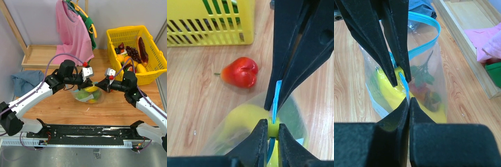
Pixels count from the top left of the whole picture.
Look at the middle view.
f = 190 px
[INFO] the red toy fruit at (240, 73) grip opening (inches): 2.6
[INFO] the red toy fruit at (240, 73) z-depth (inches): 14.5
